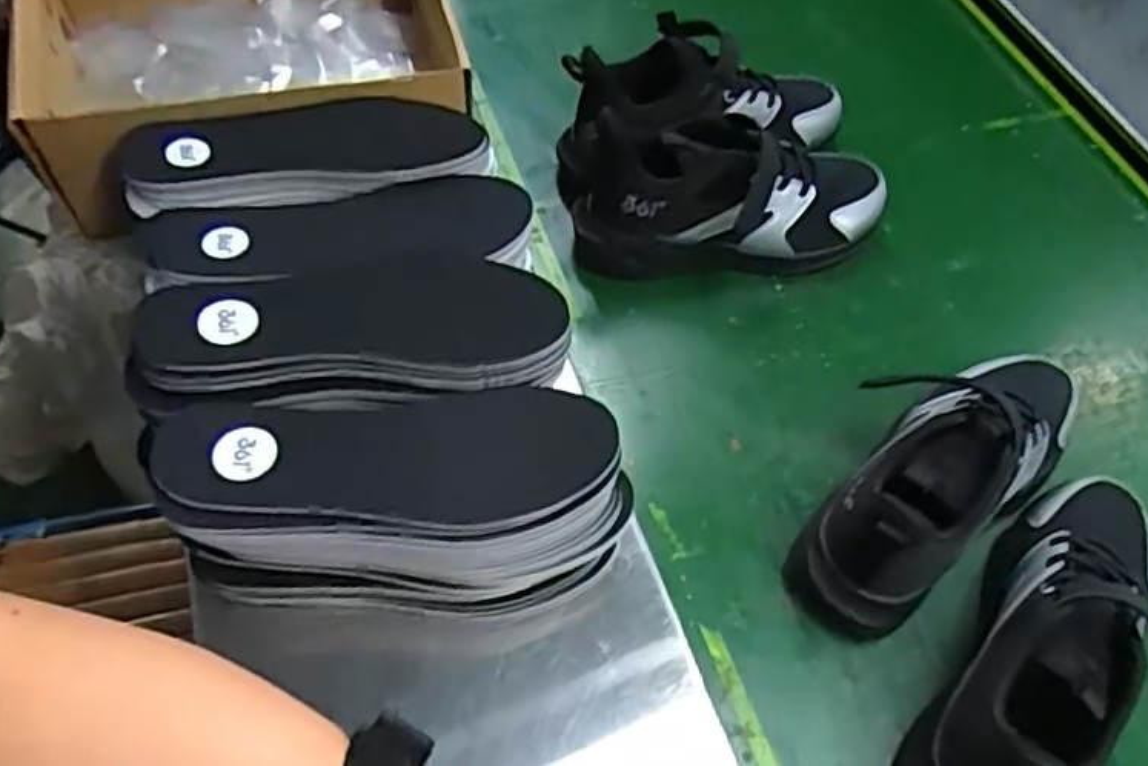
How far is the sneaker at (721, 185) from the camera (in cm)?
64.7
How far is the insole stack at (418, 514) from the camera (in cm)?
45.3
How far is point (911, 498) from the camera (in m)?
0.493
